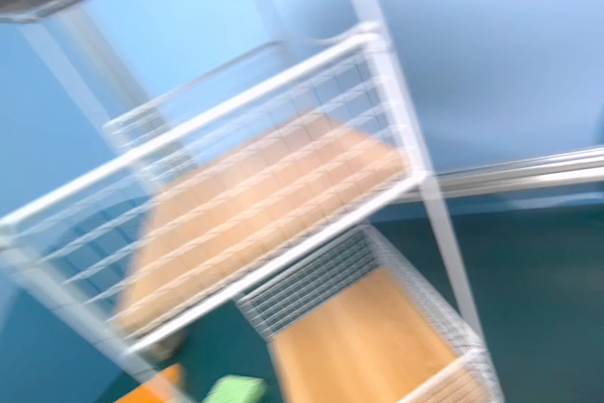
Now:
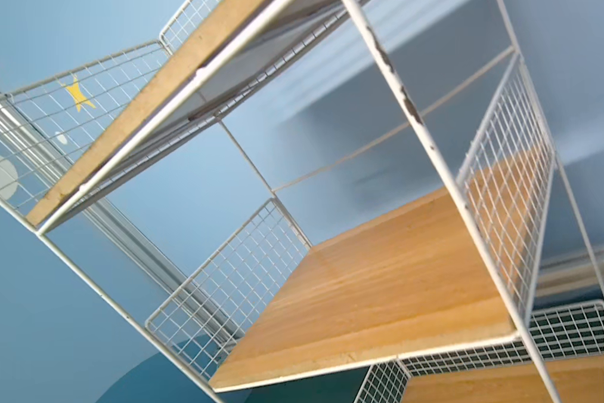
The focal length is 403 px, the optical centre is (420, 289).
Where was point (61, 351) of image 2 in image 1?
[31, 174]
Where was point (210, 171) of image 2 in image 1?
[210, 10]
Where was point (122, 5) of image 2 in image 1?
out of view
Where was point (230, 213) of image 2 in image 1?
[225, 63]
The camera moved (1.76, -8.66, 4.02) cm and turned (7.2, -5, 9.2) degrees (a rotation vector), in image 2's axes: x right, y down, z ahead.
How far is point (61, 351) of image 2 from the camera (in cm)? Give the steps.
Match in image 1: (31, 174)
Lens distortion: small, but non-square pixels can throw off triangulation
Depth by eye ≈ 67.4 cm
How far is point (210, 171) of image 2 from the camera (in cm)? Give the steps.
Match in image 1: (210, 10)
Lens distortion: small, but non-square pixels can throw off triangulation
Depth by eye ≈ 62.6 cm
